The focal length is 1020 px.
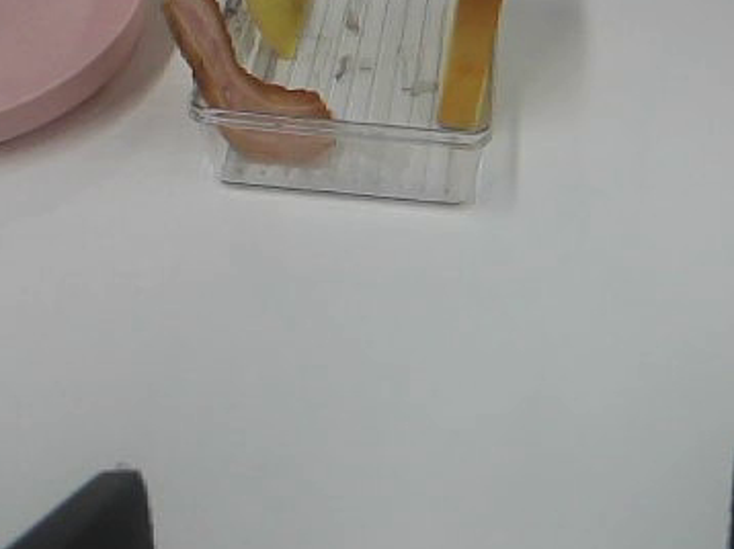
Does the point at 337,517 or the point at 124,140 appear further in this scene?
the point at 124,140

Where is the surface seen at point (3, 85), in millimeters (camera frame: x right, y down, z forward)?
(-175, -92, 508)

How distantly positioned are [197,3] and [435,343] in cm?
17.4

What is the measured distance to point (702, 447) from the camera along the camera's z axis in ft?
1.271

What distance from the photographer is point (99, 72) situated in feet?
1.624

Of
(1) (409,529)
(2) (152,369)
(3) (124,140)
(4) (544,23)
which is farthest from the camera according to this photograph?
(4) (544,23)

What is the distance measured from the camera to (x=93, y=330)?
424 mm

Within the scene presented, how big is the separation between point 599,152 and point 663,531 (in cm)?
19.7

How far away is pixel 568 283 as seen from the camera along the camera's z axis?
439 millimetres

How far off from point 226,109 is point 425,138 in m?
0.087

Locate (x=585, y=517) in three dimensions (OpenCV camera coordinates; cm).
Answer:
(7.9, 8.8, 37.0)

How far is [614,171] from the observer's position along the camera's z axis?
1.584 feet

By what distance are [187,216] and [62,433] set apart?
11.5 centimetres

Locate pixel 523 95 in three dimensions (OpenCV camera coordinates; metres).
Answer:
(0.080, -0.091, 0.517)

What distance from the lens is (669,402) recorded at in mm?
401

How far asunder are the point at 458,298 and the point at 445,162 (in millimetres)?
62

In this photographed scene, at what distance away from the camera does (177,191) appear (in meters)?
0.474

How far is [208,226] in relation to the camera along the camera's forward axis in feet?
1.509

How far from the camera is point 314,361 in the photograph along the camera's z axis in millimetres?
413

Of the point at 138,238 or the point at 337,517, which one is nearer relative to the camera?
the point at 337,517

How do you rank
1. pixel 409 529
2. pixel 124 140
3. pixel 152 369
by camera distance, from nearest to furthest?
pixel 409 529 → pixel 152 369 → pixel 124 140

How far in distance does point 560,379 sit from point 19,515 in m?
0.207

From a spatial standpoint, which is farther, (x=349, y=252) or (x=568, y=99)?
(x=568, y=99)
